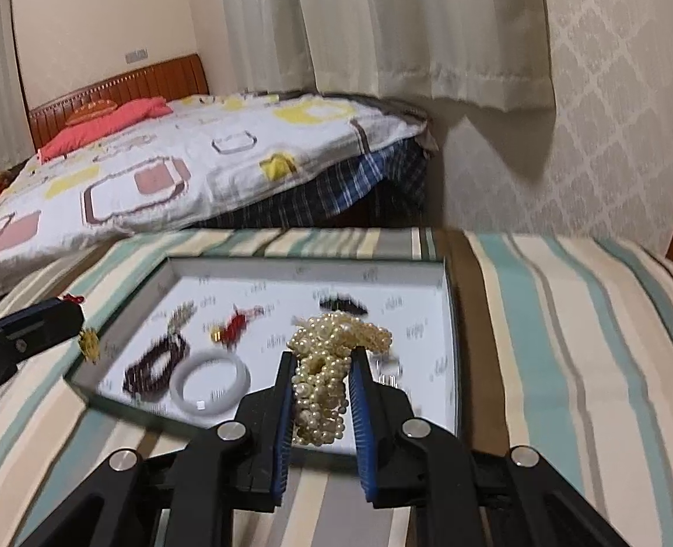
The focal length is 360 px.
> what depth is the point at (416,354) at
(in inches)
11.6 in
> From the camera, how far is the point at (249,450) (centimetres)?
7.3 cm
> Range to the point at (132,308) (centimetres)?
34.9 cm
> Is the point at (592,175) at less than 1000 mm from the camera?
yes
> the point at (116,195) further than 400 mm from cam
yes
